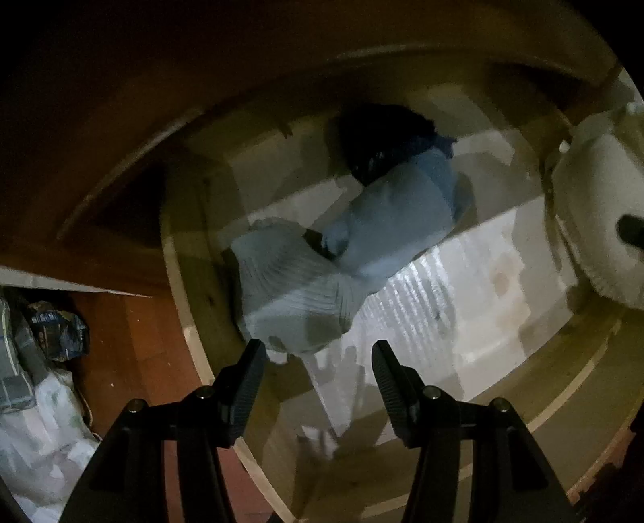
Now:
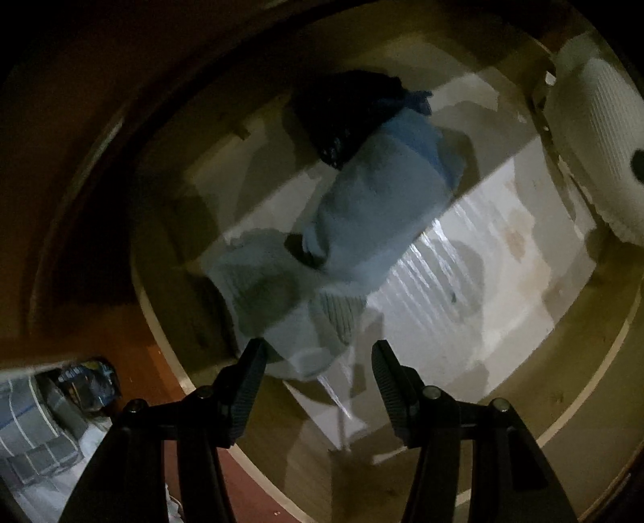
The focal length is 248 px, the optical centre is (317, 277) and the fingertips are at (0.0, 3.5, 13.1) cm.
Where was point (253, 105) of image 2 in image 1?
[302, 111]
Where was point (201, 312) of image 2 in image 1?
[214, 276]
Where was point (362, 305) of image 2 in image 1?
[360, 304]
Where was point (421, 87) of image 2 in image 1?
[450, 133]
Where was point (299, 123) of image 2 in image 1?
[339, 138]
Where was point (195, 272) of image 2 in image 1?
[215, 242]
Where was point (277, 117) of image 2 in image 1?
[320, 128]
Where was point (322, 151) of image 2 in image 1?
[354, 166]
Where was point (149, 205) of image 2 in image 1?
[187, 176]
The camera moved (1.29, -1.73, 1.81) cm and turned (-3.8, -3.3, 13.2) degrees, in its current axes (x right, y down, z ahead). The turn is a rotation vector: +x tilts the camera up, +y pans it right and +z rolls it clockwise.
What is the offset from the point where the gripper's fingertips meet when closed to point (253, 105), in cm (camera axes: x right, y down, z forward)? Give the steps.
In image 1: (302, 111)
Lens distortion: too large to triangulate
Depth ≈ 15.3 cm
Right of the camera ≈ -5.0 cm
Down from the camera ≈ -13.3 cm
Offset = (right, down, depth) − fingertips = (-5.0, -13.3, 15.3) − (0.0, 3.5, 13.1) = (-5.0, -16.8, 2.2) cm
Would closing now pinch that exact spot? no
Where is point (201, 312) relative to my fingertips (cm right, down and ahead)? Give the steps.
In image 1: (214, 276)
Lens distortion: small
With the camera's turn undone = (214, 276) rotated by (3.8, 3.3, -13.2) degrees = (231, 281)
Shift in y = 281 − 312 = -31 px
Pixels from centre = 281 − 277 = 4 px
Depth = (focal length × move down − pixels from centre × move ahead) ÷ shift = (248 × (-1.73) − 4 × 1.81) ÷ (-31) = (-429.04 − 7.24) ÷ (-31) = -436.28 ÷ (-31) = 14.1 cm
Right of the camera ≈ -7.3 cm
Down from the camera ≈ 2.2 cm
Offset = (right, down, depth) − fingertips = (-7.3, 2.2, 14.1) − (0.0, 3.5, 13.1) = (-7.3, -1.3, 1.0) cm
Would closing now pinch that exact spot? no
